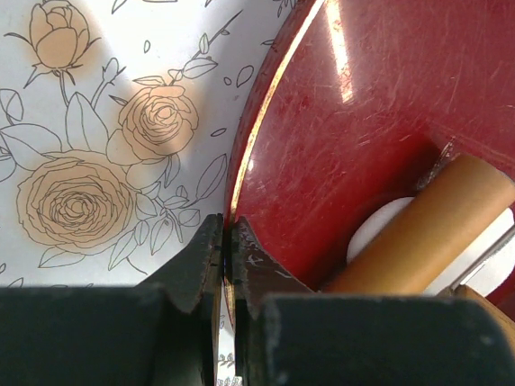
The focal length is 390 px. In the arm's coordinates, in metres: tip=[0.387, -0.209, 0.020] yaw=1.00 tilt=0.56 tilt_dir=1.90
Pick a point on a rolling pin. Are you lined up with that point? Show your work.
Rolling pin: at (429, 233)
Spot straight below the gripper: (217, 210)
Offset right in the picture ≈ 0.081 m
Offset up in the picture ≈ -0.009 m
Picture right, in the arm's axes = (cos(yaw), sin(yaw)) = (cos(1.00), sin(1.00)) = (0.540, 0.841)
Picture up, in the arm's axes = (-sin(yaw), cos(yaw)) = (-0.841, 0.540)
Move = offset right × picture right + offset up × picture up = 0.081 × (0.540, 0.841) + (-0.009) × (-0.841, 0.540) = (0.051, 0.063) m
Target = tip + move = (0.387, -0.209) + (0.051, 0.063) = (0.438, -0.146) m
Length of the move = √(0.051² + 0.063²) = 0.081 m
Lined up (within 0.02 m)? 0.081 ≥ 0.02, so no
